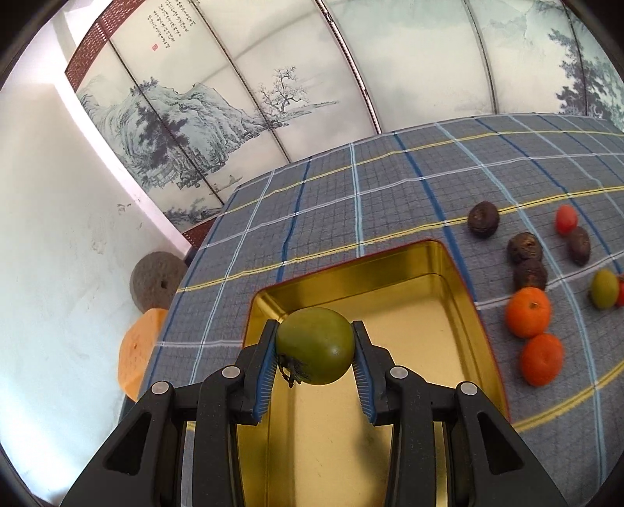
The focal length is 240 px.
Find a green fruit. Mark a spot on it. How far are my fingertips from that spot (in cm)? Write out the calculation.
Where the fingertips would meet: at (312, 327), depth ≈ 13.1 cm
Green fruit: at (315, 342), depth ≈ 9.4 cm
Forward = object depth - fingertip depth = 9.4 - 13.1 = -3.7 cm
Right of the fingertips ≈ 0.1 cm
Down from the fingertips ≈ -0.3 cm
Straight-line distance = sqrt(forward^2 + right^2 + down^2) = sqrt((-3.7)^2 + 0.1^2 + (-0.3)^2) = 3.7 cm
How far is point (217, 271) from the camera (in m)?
0.37
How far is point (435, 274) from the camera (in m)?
0.20
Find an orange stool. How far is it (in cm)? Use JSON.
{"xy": [139, 340], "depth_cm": 64.8}
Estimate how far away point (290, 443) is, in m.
0.16
